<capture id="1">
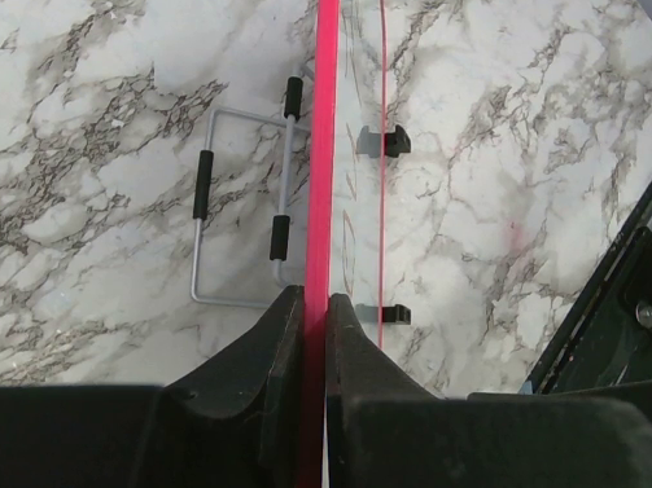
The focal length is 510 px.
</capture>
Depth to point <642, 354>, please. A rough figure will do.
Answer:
Maybe 542mm.
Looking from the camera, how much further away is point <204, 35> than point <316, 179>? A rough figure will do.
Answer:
Close to 273mm.
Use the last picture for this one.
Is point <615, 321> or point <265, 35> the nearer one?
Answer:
Point <265, 35> is closer to the camera.
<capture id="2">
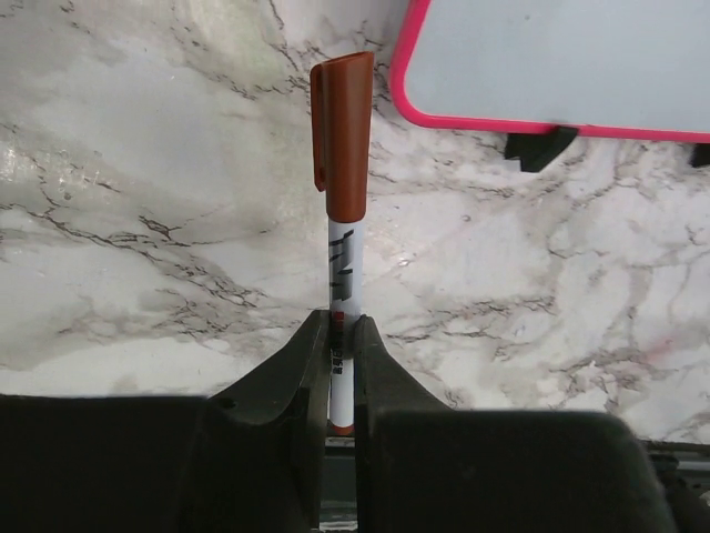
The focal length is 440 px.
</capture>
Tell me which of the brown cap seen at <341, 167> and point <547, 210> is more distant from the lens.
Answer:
Point <547, 210> is more distant.
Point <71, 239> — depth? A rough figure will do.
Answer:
I'd say 188mm.
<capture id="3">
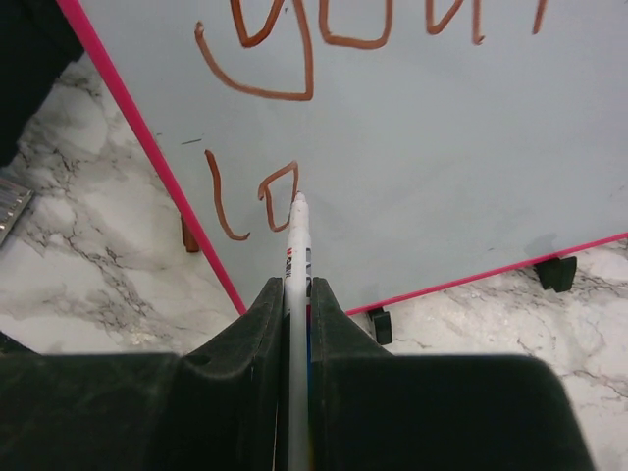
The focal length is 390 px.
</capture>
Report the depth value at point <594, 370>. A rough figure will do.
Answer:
Estimated at 308mm.
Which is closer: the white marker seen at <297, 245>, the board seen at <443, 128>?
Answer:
That would be the white marker.
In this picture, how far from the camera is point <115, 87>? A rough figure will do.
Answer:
The depth is 141mm.
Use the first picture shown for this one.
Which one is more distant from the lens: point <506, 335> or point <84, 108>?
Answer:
Point <506, 335> is further.
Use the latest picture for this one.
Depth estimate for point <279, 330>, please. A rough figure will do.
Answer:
Close to 108mm.
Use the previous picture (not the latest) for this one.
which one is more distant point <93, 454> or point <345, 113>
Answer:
Point <345, 113>, it's more distant.
